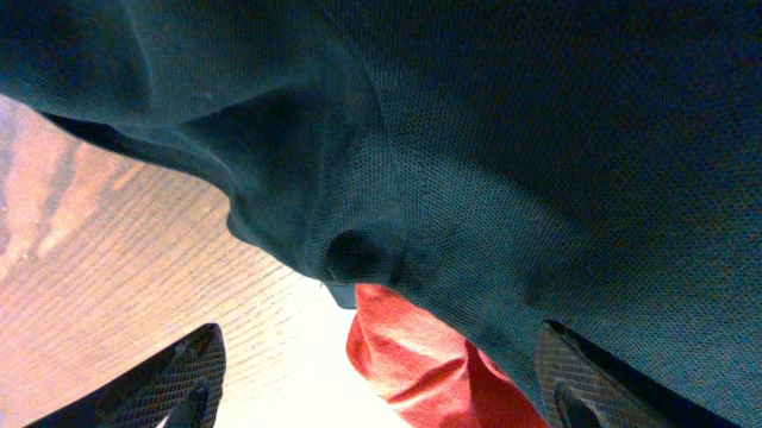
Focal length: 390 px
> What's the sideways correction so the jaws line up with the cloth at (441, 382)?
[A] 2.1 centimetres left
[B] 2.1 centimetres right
B
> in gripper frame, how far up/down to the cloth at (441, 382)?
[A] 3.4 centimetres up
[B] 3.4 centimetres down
B
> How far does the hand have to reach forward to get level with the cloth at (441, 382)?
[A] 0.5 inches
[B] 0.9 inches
B
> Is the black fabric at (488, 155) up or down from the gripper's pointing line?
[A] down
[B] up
B
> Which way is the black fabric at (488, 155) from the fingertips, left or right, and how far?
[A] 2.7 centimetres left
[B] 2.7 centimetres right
B
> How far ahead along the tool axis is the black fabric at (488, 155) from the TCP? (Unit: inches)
0.7 inches
